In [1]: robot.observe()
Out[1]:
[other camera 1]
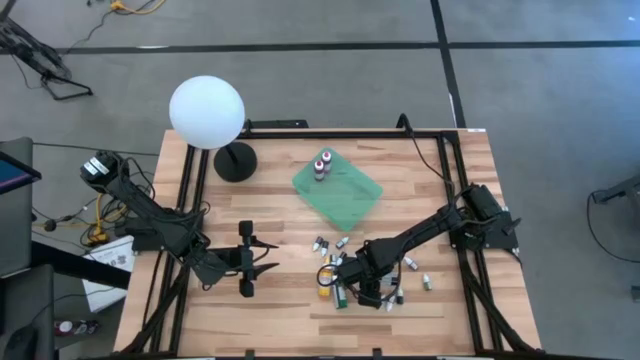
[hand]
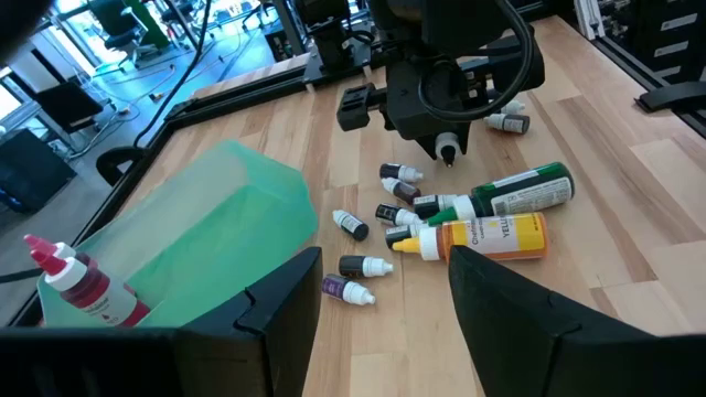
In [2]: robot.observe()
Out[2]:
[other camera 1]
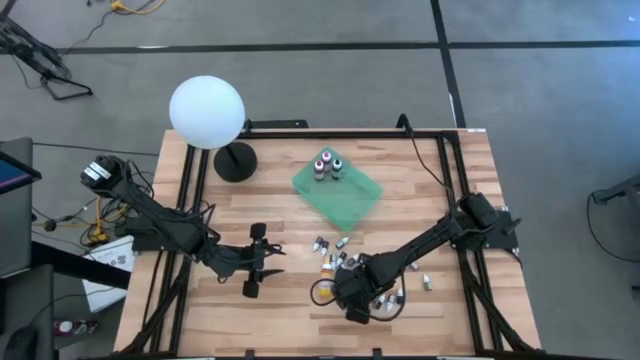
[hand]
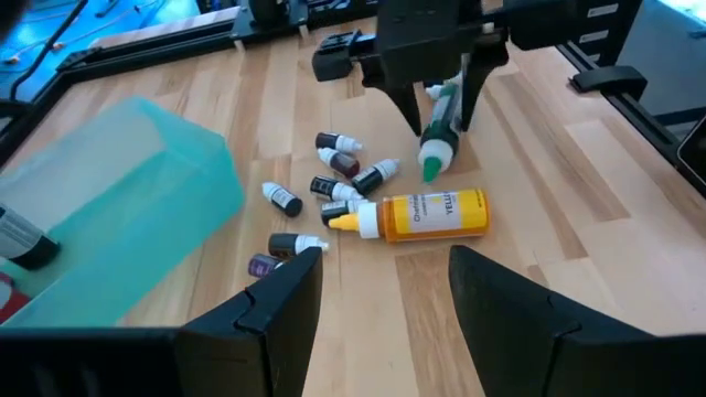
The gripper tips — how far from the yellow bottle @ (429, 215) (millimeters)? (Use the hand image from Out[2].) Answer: 154 millimetres
